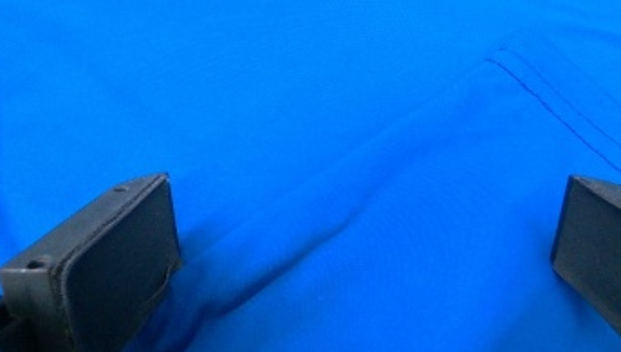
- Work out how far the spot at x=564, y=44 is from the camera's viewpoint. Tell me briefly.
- Roughly 12.3 centimetres from the viewpoint.
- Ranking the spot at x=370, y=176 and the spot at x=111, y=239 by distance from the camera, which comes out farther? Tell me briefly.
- My answer is the spot at x=370, y=176.
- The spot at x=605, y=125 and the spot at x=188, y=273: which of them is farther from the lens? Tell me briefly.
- The spot at x=605, y=125 is further away.
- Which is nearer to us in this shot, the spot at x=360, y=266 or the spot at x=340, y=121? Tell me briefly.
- The spot at x=360, y=266 is nearer.
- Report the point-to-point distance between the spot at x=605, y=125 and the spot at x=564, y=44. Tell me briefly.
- That's roughly 3.3 centimetres.
